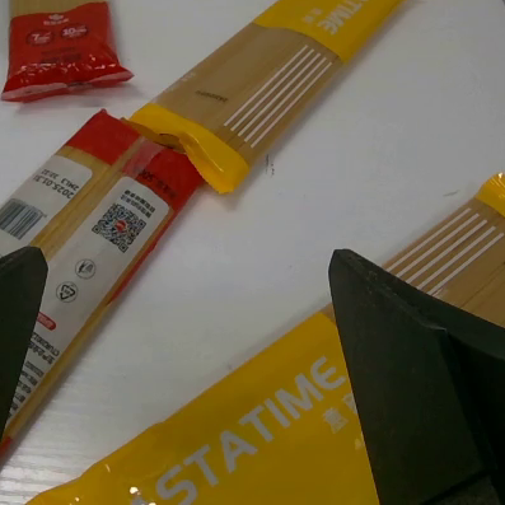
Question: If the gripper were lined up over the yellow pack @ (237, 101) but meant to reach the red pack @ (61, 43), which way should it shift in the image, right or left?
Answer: Left

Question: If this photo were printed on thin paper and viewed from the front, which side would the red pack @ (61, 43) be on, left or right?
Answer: Left

